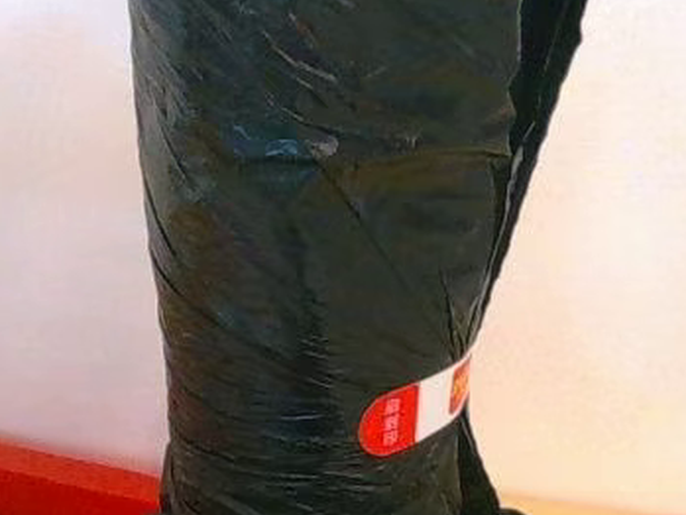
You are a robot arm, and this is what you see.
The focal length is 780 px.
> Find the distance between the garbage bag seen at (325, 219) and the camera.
3.3 inches.
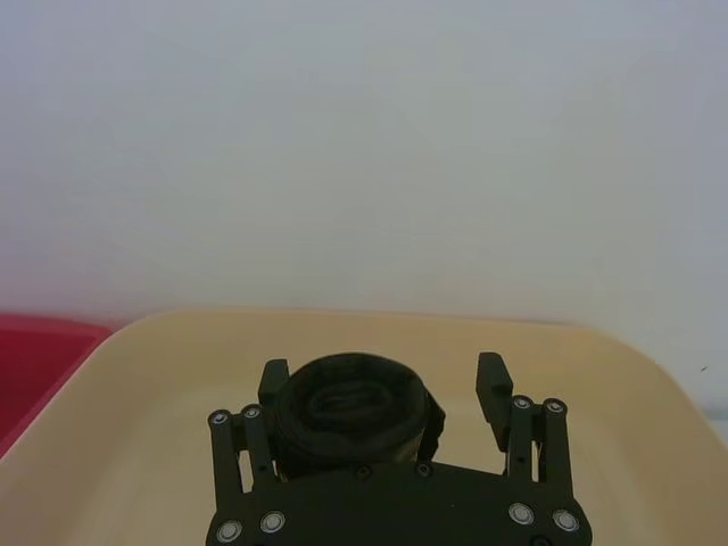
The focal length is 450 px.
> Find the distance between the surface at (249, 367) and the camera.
12.9 inches.
